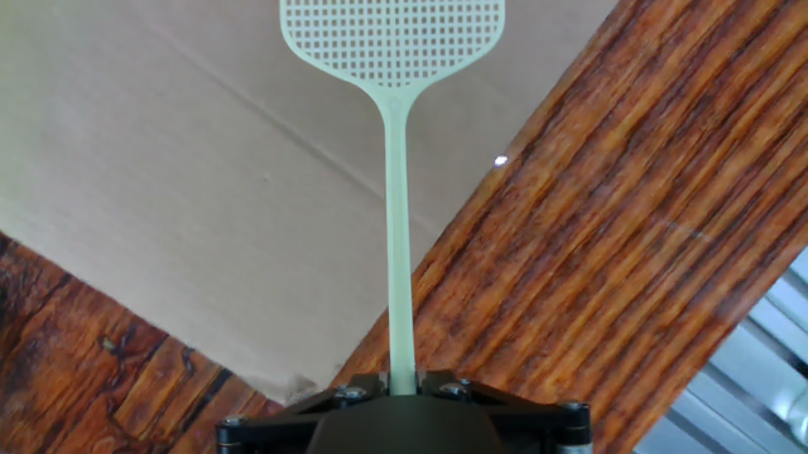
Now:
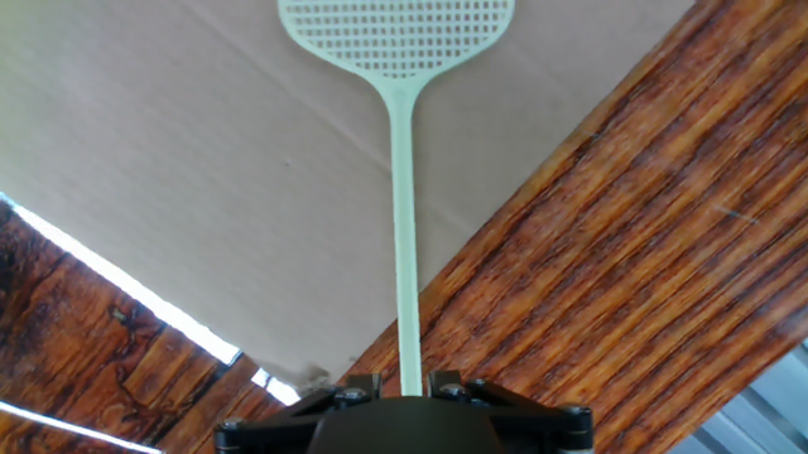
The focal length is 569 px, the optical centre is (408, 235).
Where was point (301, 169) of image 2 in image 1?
[277, 186]
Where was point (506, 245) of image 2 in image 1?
[471, 243]
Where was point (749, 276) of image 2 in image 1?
[691, 255]
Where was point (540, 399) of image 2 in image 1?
[520, 392]
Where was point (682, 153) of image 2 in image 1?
[615, 146]
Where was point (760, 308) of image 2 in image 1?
[706, 284]
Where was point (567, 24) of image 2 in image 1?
[502, 41]
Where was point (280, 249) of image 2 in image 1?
[262, 263]
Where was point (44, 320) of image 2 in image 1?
[34, 356]
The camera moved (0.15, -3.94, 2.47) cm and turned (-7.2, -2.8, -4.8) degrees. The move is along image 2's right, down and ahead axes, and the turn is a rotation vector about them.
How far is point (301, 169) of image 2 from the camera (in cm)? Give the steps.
In image 1: (277, 186)
Lens distortion: small
Corrected for the turn = (277, 186) rotated by (7.2, 2.8, 4.8) degrees = (311, 104)
Parallax in y = 104 - 169 = -65 px
Pixels from centre = 104 - 235 = -131 px
Depth = (focal length × move down - pixels from centre × move ahead) / parallax = (569 × (-3.94) - (-131) × 2.47) / (-65) = (-2241.86 - (-323.57)) / (-65) = -1918.29 / (-65) = 29.5 cm
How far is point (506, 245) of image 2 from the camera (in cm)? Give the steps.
In image 1: (471, 243)
Lens distortion: small
Corrected for the turn = (471, 243) rotated by (7.2, 2.8, 4.8) degrees = (502, 178)
Parallax in y = 178 - 245 = -67 px
Pixels from centre = 178 - 235 = -57 px
Depth = (focal length × move down - pixels from centre × move ahead) / parallax = (569 × (-3.94) - (-57) × 2.47) / (-67) = (-2241.86 - (-140.79)) / (-67) = -2101.07 / (-67) = 31.4 cm
